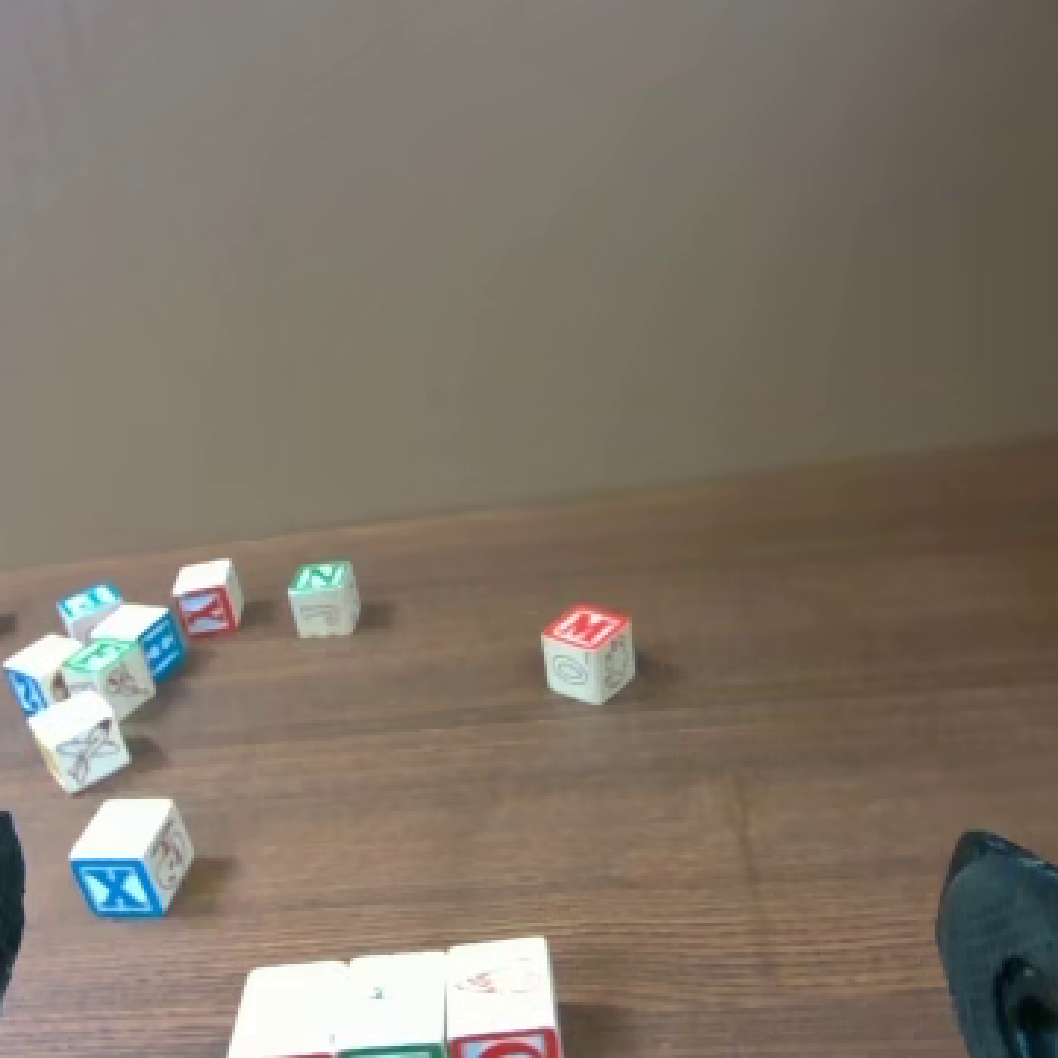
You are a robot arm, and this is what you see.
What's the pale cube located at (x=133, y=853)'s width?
4.3 centimetres
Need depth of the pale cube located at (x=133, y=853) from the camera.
33.8 centimetres
